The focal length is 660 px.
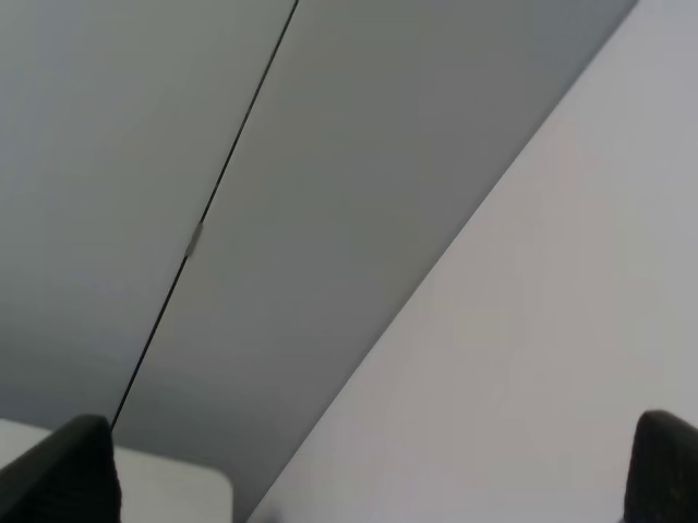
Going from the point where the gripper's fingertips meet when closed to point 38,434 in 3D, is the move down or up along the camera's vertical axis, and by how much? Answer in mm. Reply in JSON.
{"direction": "down", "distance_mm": 167}

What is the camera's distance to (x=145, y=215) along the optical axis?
0.65m

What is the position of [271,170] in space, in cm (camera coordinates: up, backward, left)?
(8.9, -64.1, 7.8)

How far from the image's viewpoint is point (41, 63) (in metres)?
0.56

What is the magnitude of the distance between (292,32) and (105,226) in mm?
260

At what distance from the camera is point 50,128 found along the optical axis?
591 mm

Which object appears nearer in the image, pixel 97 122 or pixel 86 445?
pixel 86 445

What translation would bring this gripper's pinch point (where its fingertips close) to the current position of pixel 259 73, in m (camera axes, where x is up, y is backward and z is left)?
(0.197, -0.470, 0.084)

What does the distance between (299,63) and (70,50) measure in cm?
19.0

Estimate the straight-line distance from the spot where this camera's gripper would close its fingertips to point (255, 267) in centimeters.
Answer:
59.1

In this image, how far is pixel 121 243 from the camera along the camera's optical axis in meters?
0.66

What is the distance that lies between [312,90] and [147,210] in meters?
0.20

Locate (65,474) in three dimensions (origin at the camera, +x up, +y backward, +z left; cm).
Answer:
(-3.1, -9.9, 4.2)

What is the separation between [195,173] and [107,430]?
0.54m

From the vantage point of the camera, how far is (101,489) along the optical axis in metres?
0.11

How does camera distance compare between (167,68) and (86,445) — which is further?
(167,68)

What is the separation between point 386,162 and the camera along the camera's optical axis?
0.66 m

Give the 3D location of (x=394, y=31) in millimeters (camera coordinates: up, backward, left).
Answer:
(204, -588, -38)

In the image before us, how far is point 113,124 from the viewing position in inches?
23.48

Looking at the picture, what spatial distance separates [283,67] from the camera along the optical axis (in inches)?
23.20

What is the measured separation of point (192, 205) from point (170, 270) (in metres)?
0.08

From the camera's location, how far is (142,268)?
68.0 centimetres

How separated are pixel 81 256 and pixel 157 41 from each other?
0.23 m

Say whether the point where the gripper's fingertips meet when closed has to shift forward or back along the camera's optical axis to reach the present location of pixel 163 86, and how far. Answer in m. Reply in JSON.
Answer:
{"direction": "forward", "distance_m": 0.464}
